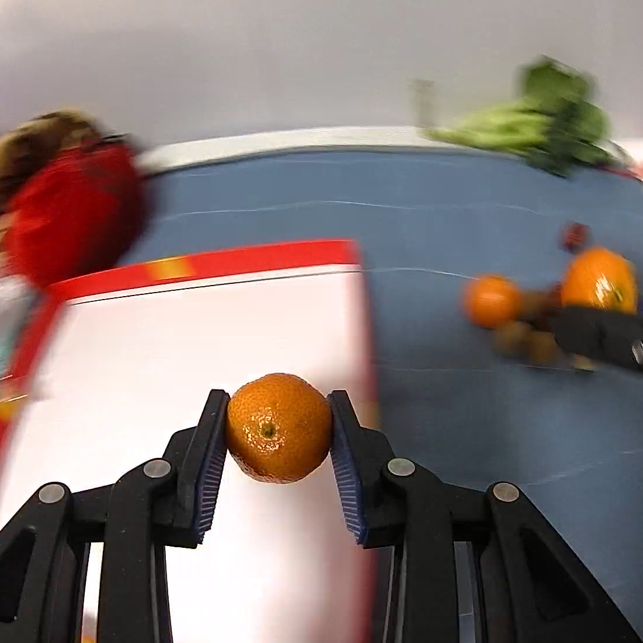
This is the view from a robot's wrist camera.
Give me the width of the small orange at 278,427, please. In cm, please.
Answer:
About 3.0 cm
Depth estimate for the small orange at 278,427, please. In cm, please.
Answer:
About 9.3 cm
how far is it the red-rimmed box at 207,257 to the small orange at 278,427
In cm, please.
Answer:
About 17.6 cm
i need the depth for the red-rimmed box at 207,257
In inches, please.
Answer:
About 9.8 in
